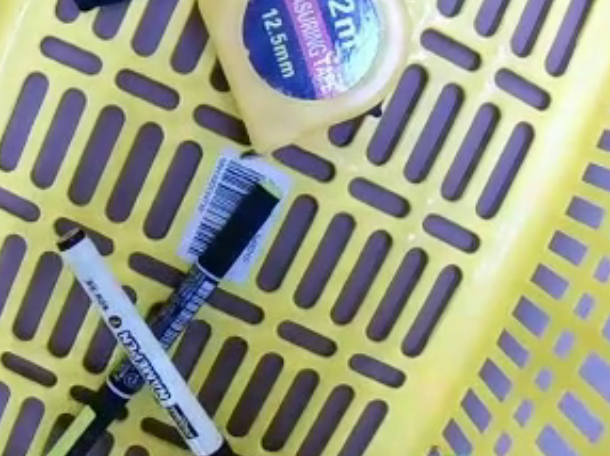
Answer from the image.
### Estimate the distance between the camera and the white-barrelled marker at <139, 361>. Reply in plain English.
Looks like 24 cm.

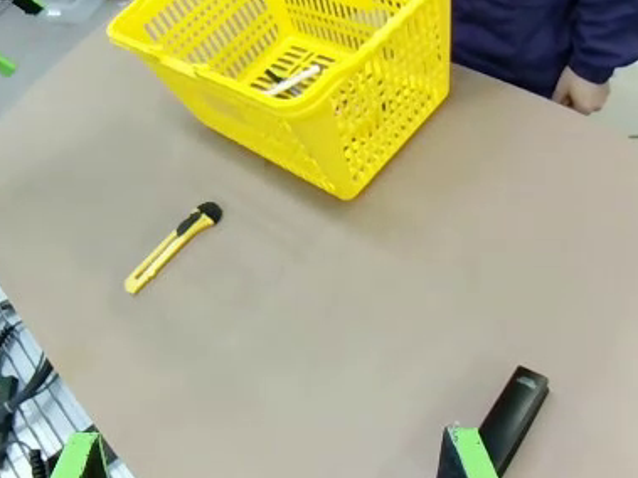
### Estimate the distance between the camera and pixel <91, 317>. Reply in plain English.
Looks like 69 cm.

